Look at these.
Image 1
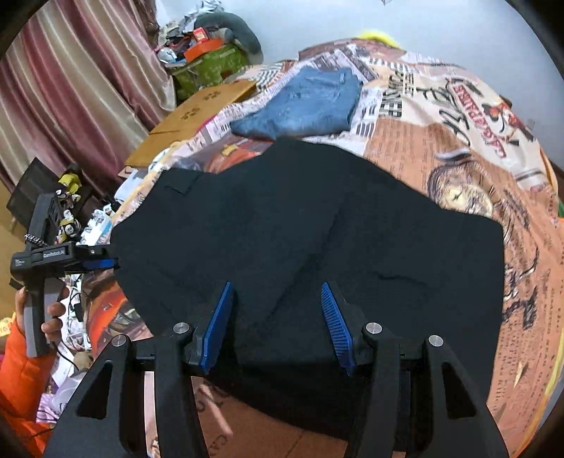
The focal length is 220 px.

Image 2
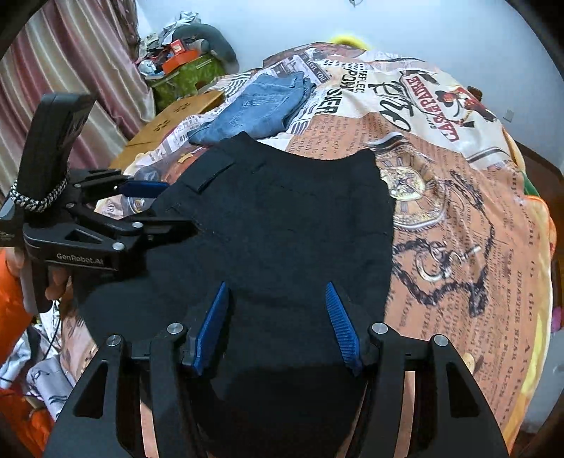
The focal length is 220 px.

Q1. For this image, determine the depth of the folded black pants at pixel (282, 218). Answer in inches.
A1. 6.3 inches

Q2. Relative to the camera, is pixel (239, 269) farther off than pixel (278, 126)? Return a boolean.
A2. false

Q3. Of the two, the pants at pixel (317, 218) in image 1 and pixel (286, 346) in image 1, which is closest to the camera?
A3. pixel (286, 346) in image 1

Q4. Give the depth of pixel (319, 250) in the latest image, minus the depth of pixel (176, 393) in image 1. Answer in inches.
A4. 3.7 inches

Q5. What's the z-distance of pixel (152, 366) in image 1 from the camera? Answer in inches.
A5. 2.4 inches

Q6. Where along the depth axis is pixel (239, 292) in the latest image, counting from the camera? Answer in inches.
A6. 5.1 inches

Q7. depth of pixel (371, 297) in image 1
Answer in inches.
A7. 4.8 inches

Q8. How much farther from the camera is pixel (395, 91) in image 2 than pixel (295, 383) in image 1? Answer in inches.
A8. 10.8 inches

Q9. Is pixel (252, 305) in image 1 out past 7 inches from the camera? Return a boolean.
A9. false

